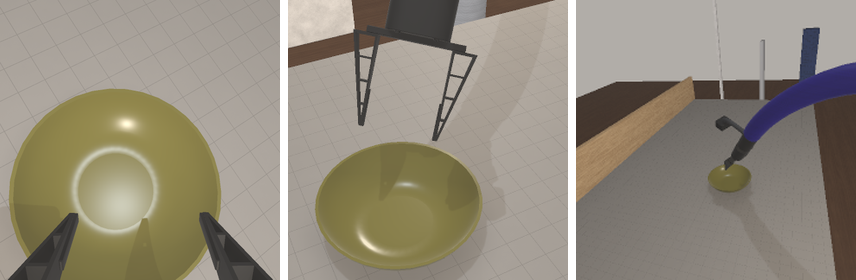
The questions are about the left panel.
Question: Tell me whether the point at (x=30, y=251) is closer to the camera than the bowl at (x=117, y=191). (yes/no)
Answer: yes

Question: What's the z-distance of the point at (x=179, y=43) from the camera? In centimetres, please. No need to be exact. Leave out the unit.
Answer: 31

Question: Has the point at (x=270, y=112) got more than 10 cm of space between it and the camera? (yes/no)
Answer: yes

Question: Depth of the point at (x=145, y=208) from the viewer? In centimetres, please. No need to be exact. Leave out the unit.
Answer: 25

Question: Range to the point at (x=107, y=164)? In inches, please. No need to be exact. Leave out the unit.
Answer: 10

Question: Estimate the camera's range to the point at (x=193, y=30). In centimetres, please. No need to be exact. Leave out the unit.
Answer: 31

